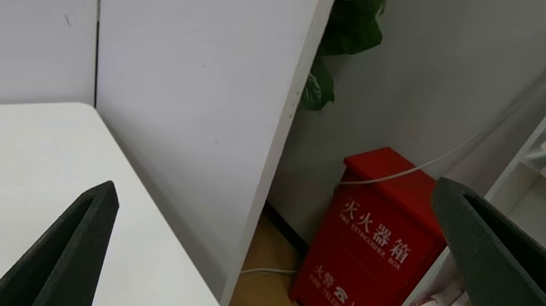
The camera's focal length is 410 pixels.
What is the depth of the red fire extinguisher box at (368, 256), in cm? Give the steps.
True span ≈ 30.6 cm
Endpoints: (322, 222), (411, 289)
Span in the image = √((411 − 322)² + (289 − 222)²) = 111 px
Depth = focal length × true span / span in the image = 410 × 30.6 / 111 = 113.0 cm
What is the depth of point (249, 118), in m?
0.496
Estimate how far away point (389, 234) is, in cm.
103.9
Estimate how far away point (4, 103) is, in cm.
66.3
